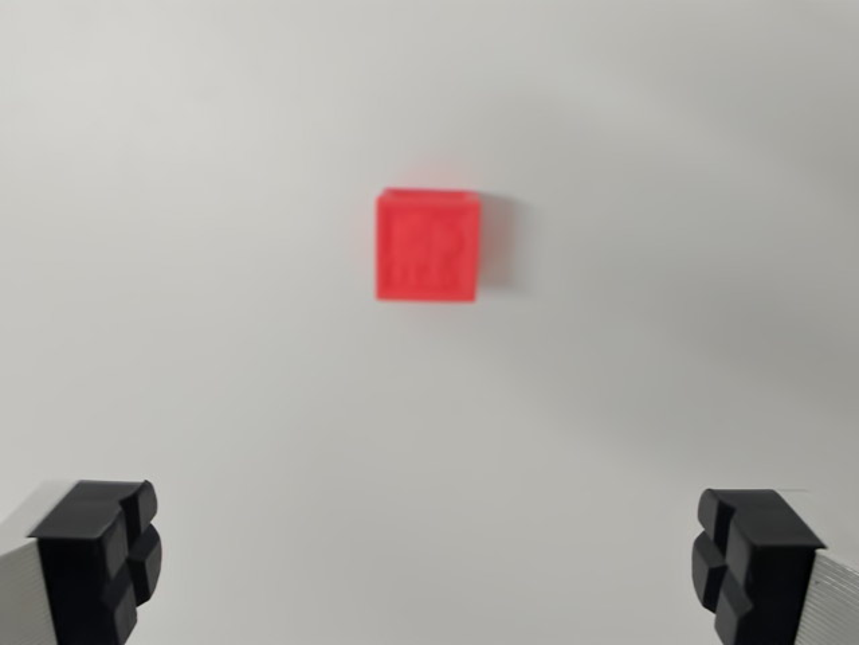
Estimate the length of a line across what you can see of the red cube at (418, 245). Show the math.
Physical size ≈ 5.3 cm
Endpoints: (377, 245), (478, 245)
Size in pixels = 478 - 377 = 101 px
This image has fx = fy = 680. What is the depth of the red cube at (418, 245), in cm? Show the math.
Depth = focal length * physical size / size in pixels = 680 * 5.3 / 101 = 35.7 cm
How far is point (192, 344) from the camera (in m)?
0.421
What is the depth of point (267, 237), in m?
0.403
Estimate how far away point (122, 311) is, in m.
0.415
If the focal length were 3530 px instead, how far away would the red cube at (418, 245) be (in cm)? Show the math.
Depth = focal length * physical size / size in pixels = 3530 * 5.3 / 101 = 185.2 cm
